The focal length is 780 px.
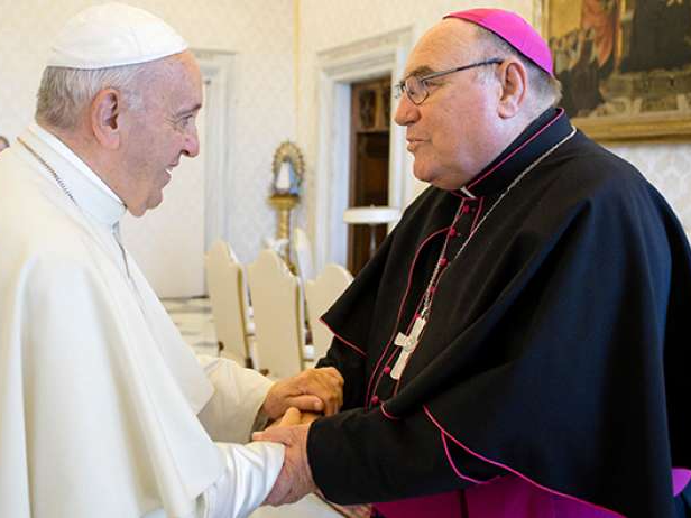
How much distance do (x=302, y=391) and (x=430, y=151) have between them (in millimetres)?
699

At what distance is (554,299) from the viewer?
1408 millimetres

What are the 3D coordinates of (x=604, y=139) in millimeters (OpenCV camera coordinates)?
(1808, -836, 5529)

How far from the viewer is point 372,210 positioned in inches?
287

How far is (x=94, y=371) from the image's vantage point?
1.28 meters

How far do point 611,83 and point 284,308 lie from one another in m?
2.88

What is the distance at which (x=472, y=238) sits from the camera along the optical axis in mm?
1739

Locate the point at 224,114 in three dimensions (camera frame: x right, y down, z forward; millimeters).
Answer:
(-1436, -1716, 9286)

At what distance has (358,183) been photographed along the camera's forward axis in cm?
905

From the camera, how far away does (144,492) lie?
52.2 inches

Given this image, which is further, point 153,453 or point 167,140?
point 167,140

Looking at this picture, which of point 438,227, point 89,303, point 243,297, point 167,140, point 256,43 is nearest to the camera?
point 89,303

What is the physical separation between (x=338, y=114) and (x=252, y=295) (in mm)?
4955

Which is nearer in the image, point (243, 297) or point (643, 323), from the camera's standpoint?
point (643, 323)

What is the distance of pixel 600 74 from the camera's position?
545 centimetres

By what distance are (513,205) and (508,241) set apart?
0.43 ft

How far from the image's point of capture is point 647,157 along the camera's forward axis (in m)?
5.39

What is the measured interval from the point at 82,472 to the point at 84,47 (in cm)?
77

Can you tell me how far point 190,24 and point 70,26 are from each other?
7.85 metres

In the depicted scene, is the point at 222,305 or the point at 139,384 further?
the point at 222,305

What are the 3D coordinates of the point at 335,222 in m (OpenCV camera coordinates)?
(-0.11, -0.42, 9.04)

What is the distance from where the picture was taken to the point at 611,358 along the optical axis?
1.42 metres

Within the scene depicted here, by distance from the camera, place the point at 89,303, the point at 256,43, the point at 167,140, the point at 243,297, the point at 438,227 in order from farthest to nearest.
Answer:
1. the point at 256,43
2. the point at 243,297
3. the point at 438,227
4. the point at 167,140
5. the point at 89,303
